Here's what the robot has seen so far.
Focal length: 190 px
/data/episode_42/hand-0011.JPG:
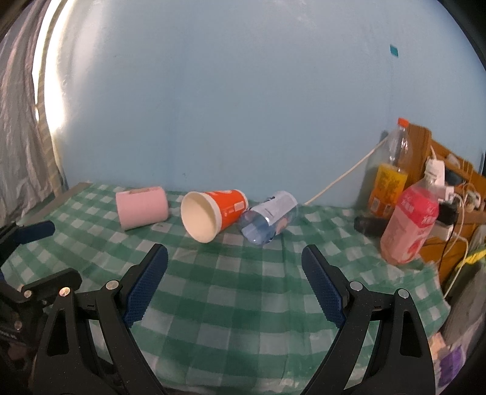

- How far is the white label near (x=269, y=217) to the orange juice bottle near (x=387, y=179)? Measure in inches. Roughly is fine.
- 12 inches.
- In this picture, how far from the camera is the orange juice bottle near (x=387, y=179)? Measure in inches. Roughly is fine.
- 13 inches.
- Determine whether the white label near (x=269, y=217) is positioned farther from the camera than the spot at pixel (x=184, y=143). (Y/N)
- N.
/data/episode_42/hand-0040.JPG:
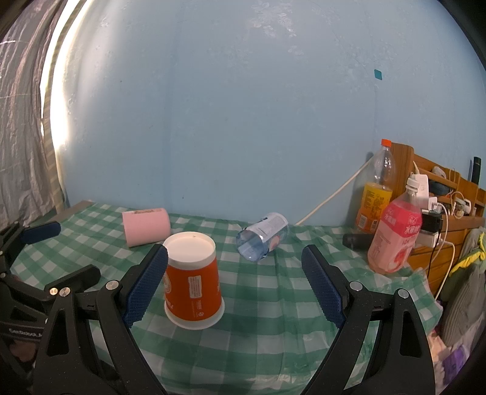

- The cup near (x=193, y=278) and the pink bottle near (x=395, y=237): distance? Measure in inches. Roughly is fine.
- 14 inches.
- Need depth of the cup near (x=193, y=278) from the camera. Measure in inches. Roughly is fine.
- 7 inches.
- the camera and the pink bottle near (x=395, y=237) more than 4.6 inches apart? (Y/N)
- Y.
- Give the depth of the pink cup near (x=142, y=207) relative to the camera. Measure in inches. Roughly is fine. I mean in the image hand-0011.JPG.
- 12 inches.
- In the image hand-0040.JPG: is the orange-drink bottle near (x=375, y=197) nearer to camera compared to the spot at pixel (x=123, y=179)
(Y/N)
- Y.
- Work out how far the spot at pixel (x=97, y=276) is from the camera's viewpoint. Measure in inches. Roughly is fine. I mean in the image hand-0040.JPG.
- 4 inches.
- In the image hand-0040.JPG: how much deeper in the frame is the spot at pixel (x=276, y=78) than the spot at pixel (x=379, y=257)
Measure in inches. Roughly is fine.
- 4 inches.
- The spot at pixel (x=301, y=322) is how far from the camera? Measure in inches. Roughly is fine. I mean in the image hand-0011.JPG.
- 7 inches.
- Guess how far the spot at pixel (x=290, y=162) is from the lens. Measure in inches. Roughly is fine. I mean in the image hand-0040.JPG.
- 17 inches.
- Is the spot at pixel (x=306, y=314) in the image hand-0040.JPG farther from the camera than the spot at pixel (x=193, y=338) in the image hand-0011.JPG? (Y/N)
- Y.
